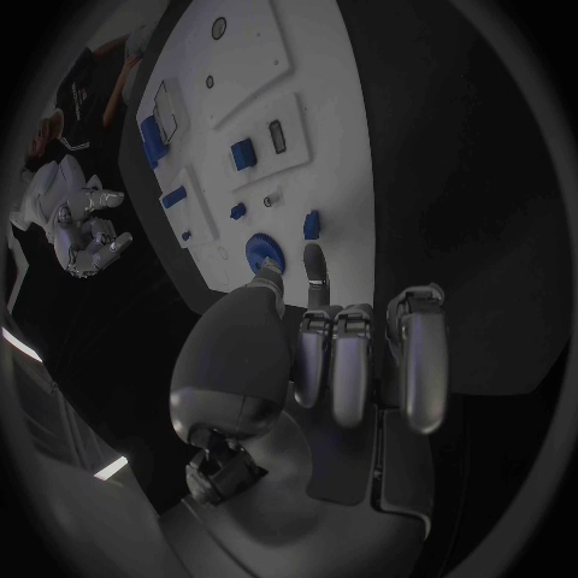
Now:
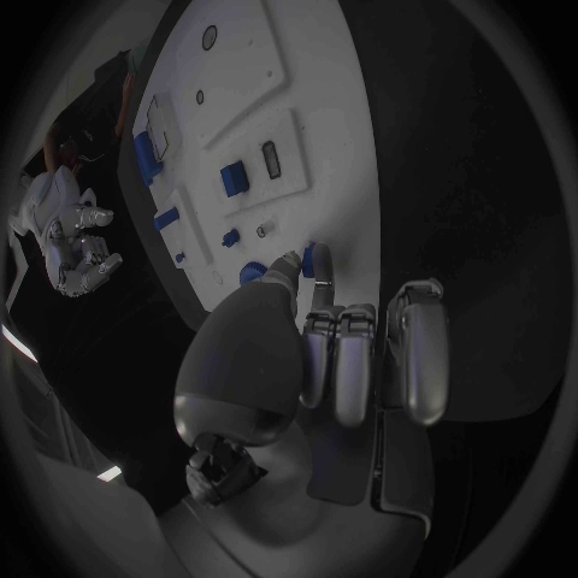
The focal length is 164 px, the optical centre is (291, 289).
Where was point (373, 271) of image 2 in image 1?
[369, 235]
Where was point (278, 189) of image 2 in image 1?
[283, 163]
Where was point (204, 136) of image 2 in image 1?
[213, 117]
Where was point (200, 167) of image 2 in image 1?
[208, 147]
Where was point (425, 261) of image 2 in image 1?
[416, 226]
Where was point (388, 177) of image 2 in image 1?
[380, 151]
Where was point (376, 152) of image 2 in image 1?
[369, 129]
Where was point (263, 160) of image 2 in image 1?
[269, 137]
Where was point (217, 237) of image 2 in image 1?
[224, 212]
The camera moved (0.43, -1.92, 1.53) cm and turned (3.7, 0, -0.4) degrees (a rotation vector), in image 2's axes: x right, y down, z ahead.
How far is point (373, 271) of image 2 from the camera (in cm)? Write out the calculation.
Same point in image 1: (369, 235)
Lens distortion: too large to triangulate
Depth by eye: about 13.2 cm
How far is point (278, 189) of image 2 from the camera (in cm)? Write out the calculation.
Same point in image 1: (283, 163)
Lens distortion: too large to triangulate
Depth by eye: about 12.7 cm
